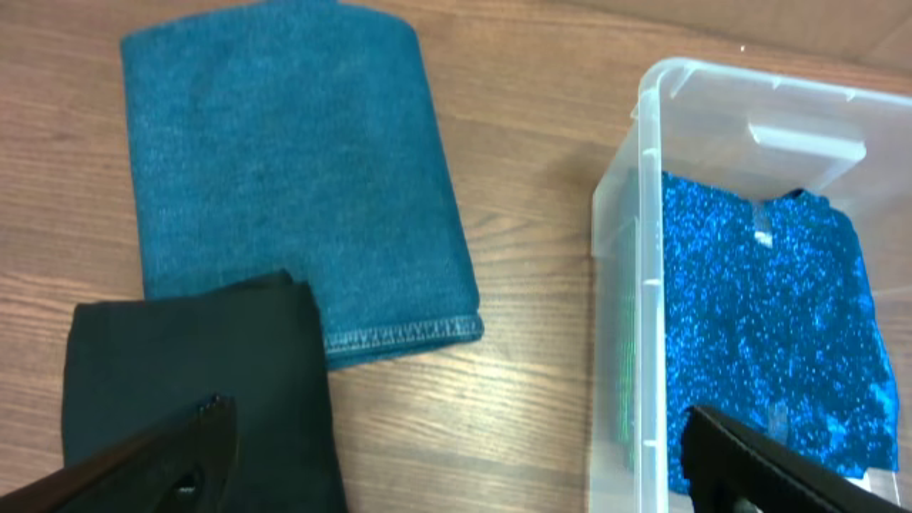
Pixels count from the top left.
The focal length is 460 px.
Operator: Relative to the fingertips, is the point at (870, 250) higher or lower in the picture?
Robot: In the picture, the point at (870, 250) appears higher than the fingertips.
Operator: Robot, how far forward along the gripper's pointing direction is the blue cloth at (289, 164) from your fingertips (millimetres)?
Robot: 259 millimetres ahead.
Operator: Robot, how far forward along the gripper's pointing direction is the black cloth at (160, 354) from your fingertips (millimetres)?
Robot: 139 millimetres ahead.
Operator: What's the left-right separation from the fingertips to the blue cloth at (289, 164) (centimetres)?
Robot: 12 centimetres left or so.
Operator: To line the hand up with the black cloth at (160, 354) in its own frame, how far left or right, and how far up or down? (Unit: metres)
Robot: Go 0.17 metres left and 0.09 metres down.
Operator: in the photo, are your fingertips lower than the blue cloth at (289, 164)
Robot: Yes.
